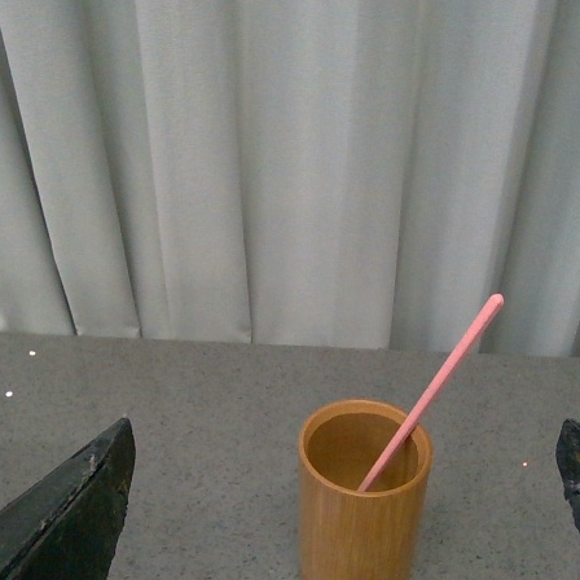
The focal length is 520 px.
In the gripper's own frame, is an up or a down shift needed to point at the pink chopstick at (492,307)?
Move down.
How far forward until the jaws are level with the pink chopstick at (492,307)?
Close to 18.5cm.
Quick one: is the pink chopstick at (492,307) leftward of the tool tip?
Nope
